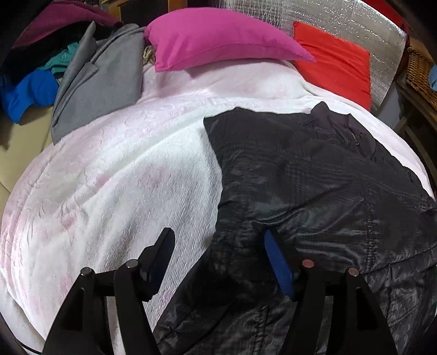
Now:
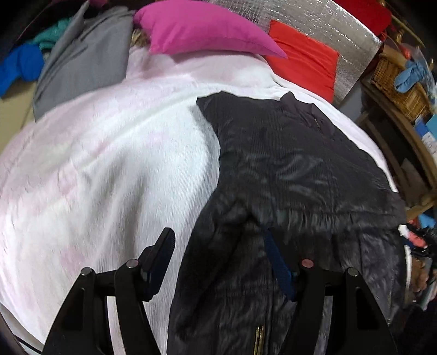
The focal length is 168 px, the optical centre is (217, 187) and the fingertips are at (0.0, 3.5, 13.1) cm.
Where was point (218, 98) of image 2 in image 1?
[228, 117]
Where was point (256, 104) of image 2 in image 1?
[276, 122]
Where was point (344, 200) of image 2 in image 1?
[384, 250]
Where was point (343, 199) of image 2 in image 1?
[383, 247]
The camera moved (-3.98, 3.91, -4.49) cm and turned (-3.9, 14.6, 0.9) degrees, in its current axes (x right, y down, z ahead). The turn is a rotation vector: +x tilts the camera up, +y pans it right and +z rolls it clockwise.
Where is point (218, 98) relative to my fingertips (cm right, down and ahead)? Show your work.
Match in image 1: (228, 117)
Lens distortion: noticeable, but triangulation still works here
Corrected for the turn = (228, 117) rotated by (3.9, -14.6, -0.9) degrees = (183, 102)
Shift in x = 183 - 218 = -35 px
Pixels from centre = 183 - 217 = -34 px
Depth = (focal length · move right - pixels from centre · move ahead) / shift = (168 · (-3.98) - (-34) · (-4.49)) / (-35) = (-668.64 - 152.66) / (-35) = -821.3 / (-35) = 23.5 cm
Right of the camera ≈ 0.2 cm
Down from the camera ≈ -13.8 cm
From the fingertips = (right, down, depth) - fingertips = (0.2, -13.8, 23.5) - (0.0, 3.5, 13.1) = (0.2, -17.3, 10.4) cm
Would closing now pinch that exact spot? no
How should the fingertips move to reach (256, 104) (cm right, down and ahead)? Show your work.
Match in image 1: (276, 122)
Lens distortion: noticeable, but triangulation still works here
Corrected for the turn = (276, 122) rotated by (3.9, -14.6, -0.9) degrees = (231, 112)
Shift in x = 231 - 256 = -25 px
Pixels from centre = 231 - 217 = 14 px
Depth = (focal length · move right - pixels from centre · move ahead) / shift = (168 · (-3.98) - 14 · (-4.49)) / (-25) = (-668.64 - (-62.86)) / (-25) = -605.78 / (-25) = 24.2 cm
Right of the camera ≈ 6.1 cm
Down from the camera ≈ -13.3 cm
From the fingertips = (right, down, depth) - fingertips = (6.1, -13.3, 24.2) - (0.0, 3.5, 13.1) = (6.1, -16.8, 11.1) cm
Would closing now pinch that exact spot? no
